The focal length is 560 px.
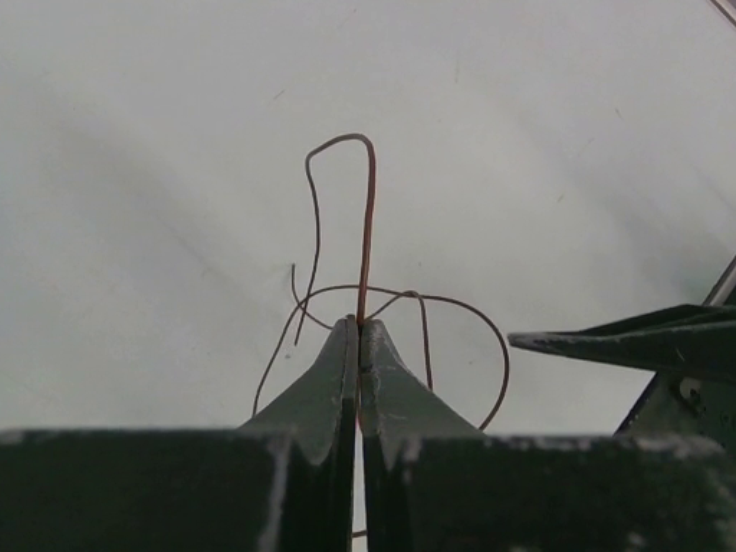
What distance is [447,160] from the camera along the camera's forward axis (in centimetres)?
46.5

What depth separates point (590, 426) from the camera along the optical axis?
0.471m

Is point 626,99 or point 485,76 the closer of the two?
point 485,76

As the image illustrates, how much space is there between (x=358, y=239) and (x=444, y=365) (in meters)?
0.121

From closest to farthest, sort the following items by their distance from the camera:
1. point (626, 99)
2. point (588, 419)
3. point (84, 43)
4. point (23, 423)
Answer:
point (23, 423)
point (84, 43)
point (588, 419)
point (626, 99)

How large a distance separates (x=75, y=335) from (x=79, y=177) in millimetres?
113

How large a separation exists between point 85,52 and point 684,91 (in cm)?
52.7

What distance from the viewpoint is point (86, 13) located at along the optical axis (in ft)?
1.349

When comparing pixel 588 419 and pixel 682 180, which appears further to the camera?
pixel 682 180

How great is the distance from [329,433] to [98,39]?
0.438 meters

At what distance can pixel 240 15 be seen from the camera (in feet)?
1.436

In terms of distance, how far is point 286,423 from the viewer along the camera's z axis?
7.9cm

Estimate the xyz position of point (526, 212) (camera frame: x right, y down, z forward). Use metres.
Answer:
(0.135, -0.055, 0.477)

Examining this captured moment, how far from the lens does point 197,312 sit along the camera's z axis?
40.8cm

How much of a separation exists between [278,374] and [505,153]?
26.3cm

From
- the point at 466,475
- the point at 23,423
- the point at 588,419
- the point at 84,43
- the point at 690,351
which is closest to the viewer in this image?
the point at 466,475

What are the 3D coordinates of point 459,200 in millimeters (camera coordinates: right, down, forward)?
(76, -63, 464)

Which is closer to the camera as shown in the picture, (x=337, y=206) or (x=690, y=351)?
(x=690, y=351)

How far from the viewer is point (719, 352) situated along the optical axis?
17.4 cm

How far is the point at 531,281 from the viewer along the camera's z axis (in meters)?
0.472

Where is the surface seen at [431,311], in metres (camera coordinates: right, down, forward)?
(0.051, 0.028, 0.449)

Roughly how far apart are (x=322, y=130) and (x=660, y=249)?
32.0 cm

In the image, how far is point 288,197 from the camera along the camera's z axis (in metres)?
0.432
